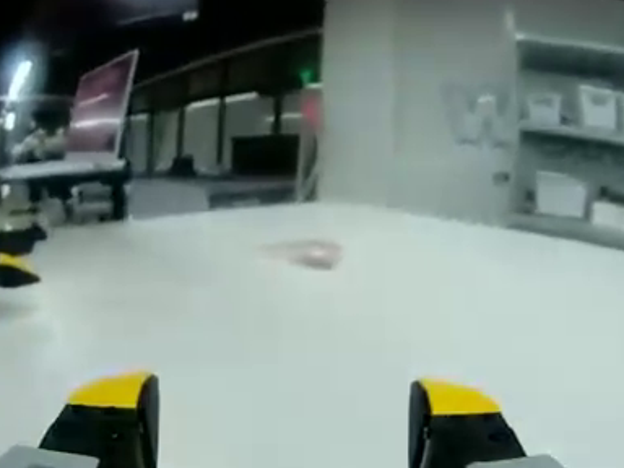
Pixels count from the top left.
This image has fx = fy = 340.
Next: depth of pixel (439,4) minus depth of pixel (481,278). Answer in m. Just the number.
1.95
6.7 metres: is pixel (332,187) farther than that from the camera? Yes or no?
No.
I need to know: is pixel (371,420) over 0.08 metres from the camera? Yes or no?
Yes.
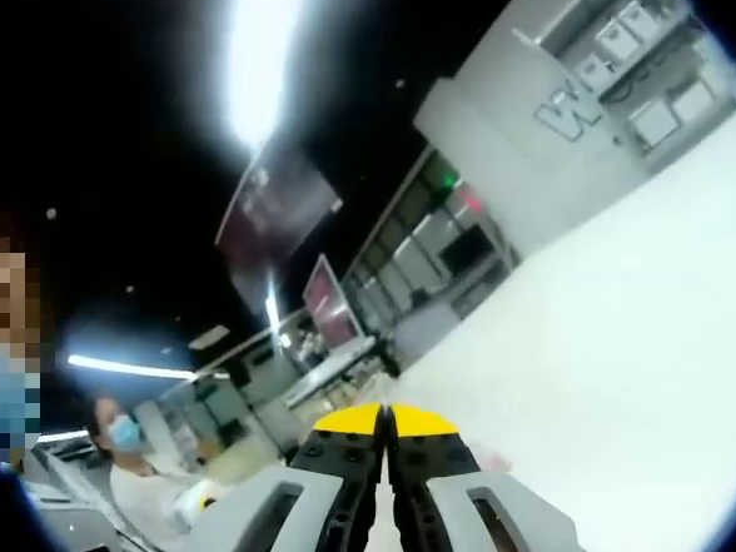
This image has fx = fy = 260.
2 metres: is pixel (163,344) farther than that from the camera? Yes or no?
Yes.
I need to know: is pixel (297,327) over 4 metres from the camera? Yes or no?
Yes.
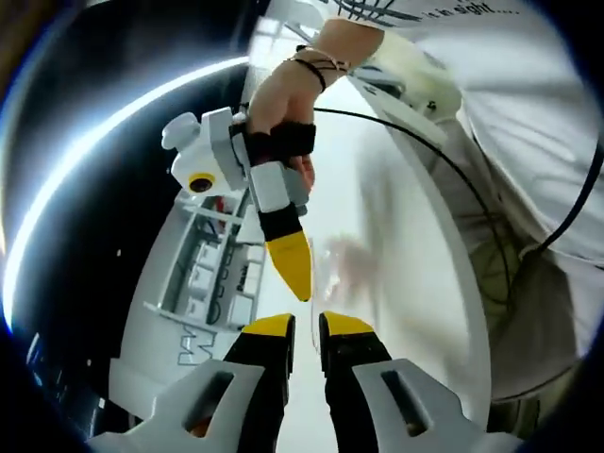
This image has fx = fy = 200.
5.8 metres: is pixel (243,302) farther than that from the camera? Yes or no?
No.
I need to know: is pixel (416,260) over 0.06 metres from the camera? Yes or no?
Yes.
